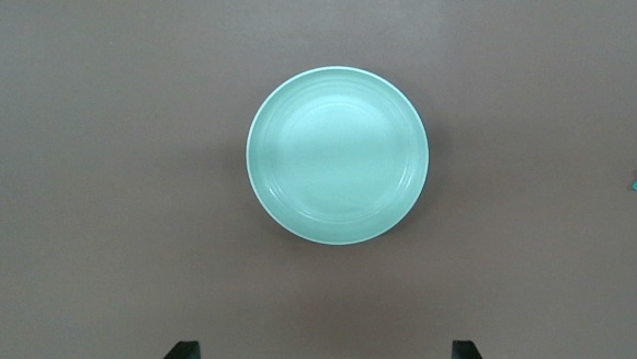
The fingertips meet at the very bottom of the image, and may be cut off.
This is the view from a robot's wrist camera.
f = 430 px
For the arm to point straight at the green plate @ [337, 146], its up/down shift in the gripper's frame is 3 inches up.
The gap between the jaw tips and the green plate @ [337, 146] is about 13 inches.
